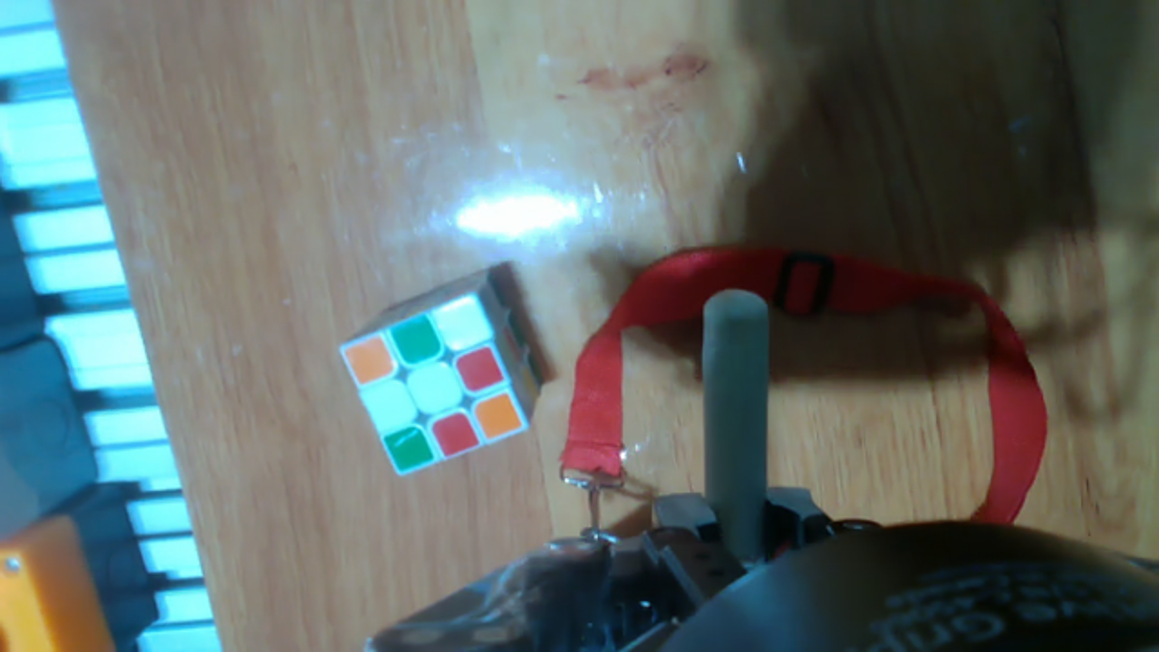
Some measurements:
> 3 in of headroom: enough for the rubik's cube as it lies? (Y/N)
Y.
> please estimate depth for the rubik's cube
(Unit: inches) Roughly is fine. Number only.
12
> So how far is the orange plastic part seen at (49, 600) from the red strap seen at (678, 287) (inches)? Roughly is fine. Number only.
11
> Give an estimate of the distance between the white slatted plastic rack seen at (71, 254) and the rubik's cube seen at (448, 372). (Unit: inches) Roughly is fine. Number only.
7
